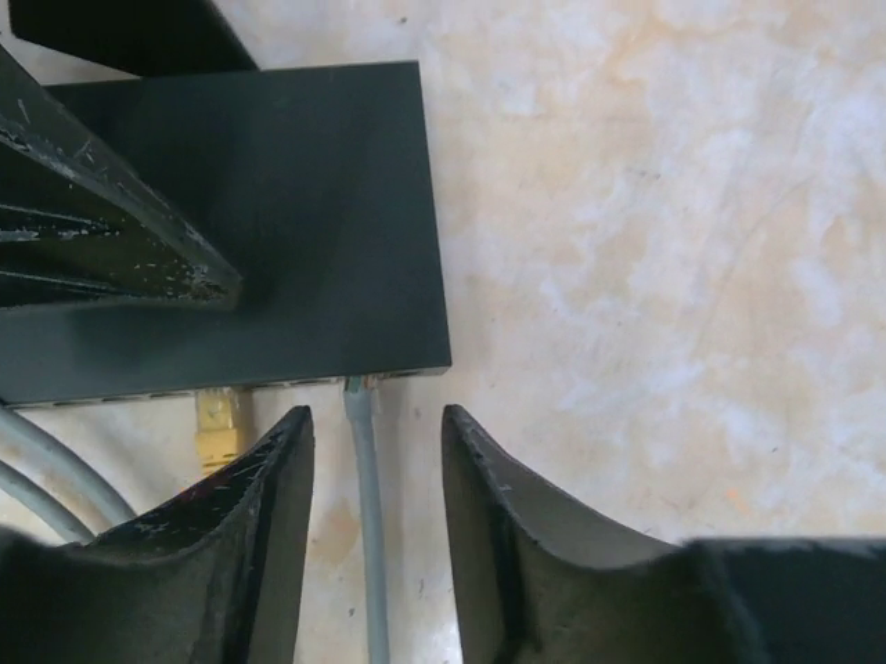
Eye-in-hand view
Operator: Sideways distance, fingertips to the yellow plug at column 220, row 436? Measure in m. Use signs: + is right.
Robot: -0.05
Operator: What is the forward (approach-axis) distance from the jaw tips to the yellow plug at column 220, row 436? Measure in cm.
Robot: 1
